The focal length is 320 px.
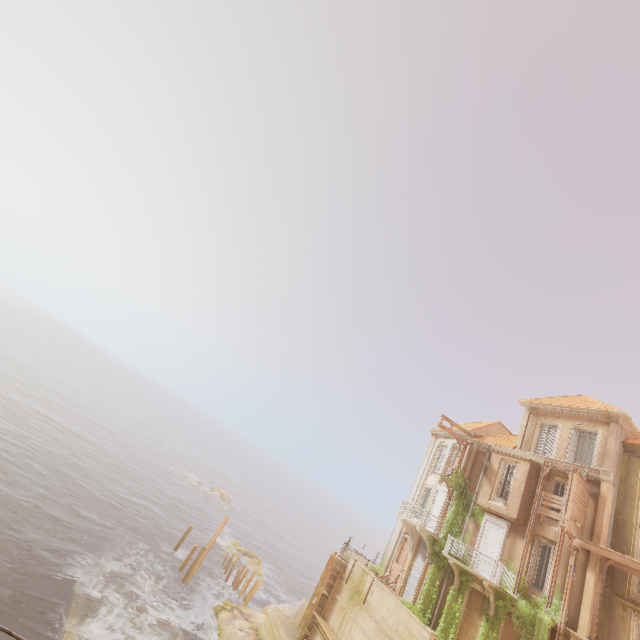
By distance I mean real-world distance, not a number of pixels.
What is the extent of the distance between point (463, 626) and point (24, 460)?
39.0 m

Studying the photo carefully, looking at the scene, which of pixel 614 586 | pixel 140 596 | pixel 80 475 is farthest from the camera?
pixel 80 475

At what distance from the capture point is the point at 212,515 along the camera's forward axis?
165 feet

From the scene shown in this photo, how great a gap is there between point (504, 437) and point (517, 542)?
7.25 m

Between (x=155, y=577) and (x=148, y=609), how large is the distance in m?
4.64

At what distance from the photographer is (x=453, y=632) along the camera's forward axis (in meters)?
19.0

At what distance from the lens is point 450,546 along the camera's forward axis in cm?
2227

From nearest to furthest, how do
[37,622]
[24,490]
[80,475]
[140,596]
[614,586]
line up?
1. [37,622]
2. [614,586]
3. [140,596]
4. [24,490]
5. [80,475]

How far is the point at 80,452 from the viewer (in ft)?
136

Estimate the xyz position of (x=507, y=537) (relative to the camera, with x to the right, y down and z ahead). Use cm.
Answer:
(1199, 1391, 2047)

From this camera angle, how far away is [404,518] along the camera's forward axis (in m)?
24.8

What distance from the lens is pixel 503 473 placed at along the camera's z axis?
22.8 meters

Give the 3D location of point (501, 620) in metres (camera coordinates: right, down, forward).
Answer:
(10.19, 16.87, 17.97)

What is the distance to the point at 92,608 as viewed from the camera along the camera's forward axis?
17.8 m

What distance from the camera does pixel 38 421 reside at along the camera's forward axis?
42.8 meters

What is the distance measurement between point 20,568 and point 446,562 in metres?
26.1

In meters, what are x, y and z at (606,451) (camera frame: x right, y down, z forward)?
(17.37, 7.97, 19.41)

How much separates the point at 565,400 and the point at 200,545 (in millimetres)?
39717

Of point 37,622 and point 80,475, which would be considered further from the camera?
point 80,475

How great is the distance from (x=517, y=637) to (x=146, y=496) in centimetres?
4082

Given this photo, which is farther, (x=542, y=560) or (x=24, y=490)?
(x=24, y=490)

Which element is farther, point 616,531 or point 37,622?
point 616,531

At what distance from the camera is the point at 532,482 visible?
21.3m
